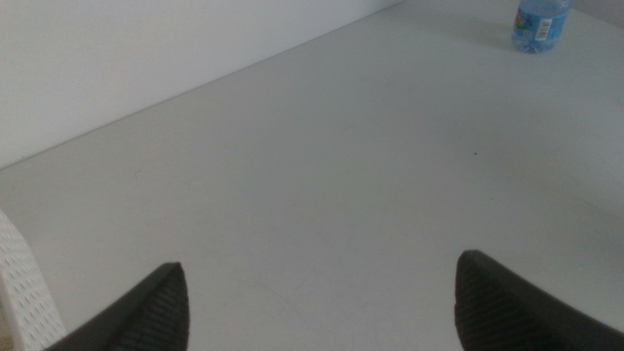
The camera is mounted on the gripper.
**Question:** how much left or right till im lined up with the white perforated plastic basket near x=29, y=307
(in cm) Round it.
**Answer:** left 24 cm

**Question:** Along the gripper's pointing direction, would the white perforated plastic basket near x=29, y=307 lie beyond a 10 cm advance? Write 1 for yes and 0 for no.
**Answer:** 1

